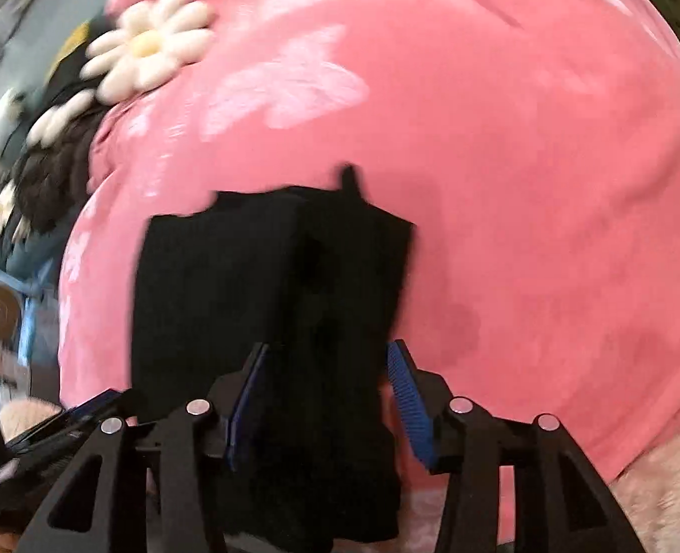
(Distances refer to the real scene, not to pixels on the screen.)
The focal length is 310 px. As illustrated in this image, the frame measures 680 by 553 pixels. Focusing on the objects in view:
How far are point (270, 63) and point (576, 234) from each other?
0.462m

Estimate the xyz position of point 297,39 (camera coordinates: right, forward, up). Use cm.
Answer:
(-6.8, 40.3, 39.9)

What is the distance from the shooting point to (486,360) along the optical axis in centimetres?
15.7

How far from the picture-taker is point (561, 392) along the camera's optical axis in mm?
145

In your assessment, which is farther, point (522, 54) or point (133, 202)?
point (133, 202)

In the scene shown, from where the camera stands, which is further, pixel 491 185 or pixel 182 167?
pixel 182 167

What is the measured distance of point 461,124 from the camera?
232mm

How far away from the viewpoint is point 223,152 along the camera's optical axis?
1.039 ft

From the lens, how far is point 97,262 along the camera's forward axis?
416mm

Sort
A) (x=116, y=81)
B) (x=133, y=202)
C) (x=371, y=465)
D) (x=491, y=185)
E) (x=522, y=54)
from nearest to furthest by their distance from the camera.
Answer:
(x=371, y=465)
(x=491, y=185)
(x=522, y=54)
(x=133, y=202)
(x=116, y=81)

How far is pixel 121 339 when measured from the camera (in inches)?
11.62

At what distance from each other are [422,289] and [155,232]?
0.247 m

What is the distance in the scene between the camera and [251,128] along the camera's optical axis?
314mm

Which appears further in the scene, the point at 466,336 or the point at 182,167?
the point at 182,167

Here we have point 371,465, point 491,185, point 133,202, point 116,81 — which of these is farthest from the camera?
point 116,81

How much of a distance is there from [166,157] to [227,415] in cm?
44.0

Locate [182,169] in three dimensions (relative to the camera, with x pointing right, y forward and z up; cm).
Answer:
(-20.3, 34.4, 13.7)

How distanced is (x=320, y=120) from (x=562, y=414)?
31.7 cm

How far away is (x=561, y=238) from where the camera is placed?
181 mm

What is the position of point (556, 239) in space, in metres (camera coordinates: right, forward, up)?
(0.157, 0.182, 0.025)

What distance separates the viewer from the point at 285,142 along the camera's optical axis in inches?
11.05

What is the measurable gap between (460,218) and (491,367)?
0.100 meters

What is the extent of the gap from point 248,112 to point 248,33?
46.8 cm
